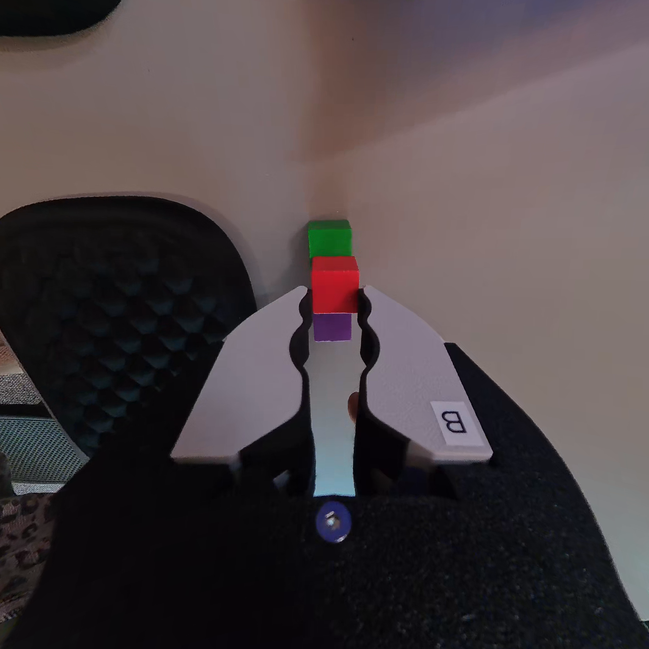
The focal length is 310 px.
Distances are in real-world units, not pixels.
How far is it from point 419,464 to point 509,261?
0.480ft

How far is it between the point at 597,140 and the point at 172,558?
0.702 ft

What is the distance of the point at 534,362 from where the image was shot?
0.660ft

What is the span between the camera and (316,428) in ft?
0.750

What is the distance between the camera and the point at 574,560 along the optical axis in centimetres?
4.9

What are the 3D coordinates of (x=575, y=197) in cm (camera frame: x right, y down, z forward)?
(13.0, -6.6, 14.8)

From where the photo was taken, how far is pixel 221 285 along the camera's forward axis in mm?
152

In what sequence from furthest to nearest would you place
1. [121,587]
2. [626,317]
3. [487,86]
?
[626,317] → [487,86] → [121,587]

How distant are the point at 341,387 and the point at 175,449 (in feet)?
0.490

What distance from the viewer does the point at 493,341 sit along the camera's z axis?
0.192m

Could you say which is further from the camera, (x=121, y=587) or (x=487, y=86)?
(x=487, y=86)

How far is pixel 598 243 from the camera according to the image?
0.160 m

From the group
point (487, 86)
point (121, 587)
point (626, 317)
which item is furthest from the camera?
point (626, 317)

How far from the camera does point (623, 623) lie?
0.043 meters

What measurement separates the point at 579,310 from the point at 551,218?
0.066 meters

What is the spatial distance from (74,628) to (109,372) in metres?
0.157

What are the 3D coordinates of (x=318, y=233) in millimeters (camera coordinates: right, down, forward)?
(-2, -42, 138)

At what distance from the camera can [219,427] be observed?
0.235ft

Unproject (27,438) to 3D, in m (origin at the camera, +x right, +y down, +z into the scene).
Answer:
(-0.273, 0.104, 0.303)

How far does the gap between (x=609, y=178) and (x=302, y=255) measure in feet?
0.526

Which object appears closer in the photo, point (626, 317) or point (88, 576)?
point (88, 576)

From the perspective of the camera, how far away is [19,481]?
33.2 centimetres

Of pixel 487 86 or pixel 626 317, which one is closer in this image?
pixel 487 86
